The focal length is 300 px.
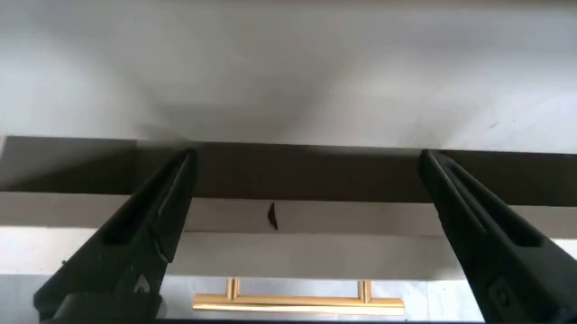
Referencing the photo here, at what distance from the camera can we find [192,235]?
0.359 ft

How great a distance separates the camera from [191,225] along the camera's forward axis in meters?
0.111
